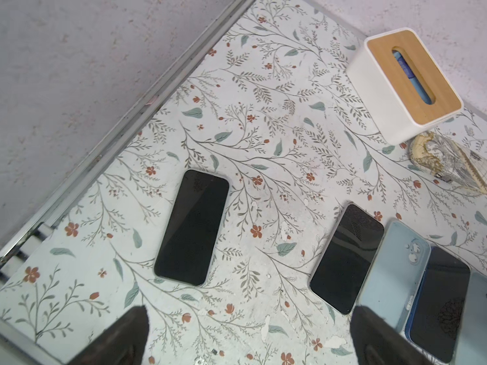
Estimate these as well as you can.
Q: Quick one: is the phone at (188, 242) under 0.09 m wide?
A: yep
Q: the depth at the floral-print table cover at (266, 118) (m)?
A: ~0.379 m
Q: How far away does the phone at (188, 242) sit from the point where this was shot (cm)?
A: ~29.7 cm
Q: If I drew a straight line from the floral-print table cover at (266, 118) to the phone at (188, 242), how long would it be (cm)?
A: ~22.9 cm
